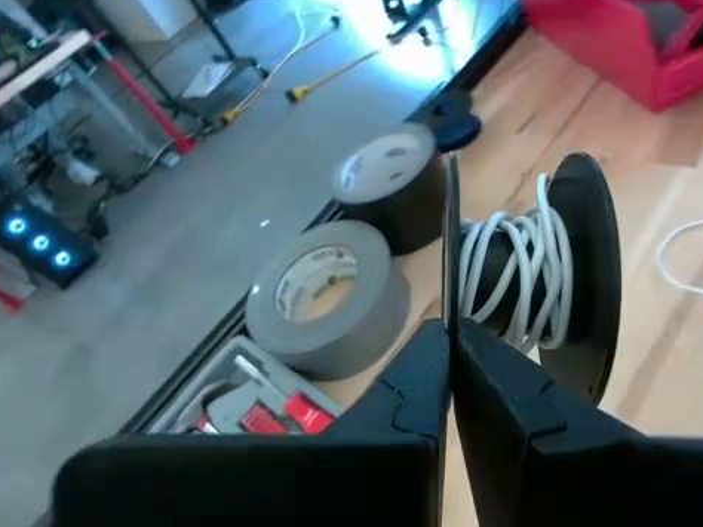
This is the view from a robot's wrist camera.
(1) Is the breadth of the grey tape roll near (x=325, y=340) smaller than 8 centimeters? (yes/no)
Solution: no
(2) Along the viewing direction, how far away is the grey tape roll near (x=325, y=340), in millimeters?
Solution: I'd say 364 millimeters.
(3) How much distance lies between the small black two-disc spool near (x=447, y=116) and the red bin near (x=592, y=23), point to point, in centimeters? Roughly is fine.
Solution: Looks like 17 centimeters.
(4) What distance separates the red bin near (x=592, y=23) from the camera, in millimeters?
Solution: Maybe 469 millimeters.
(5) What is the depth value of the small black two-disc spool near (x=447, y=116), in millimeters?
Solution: It's about 525 millimeters away.
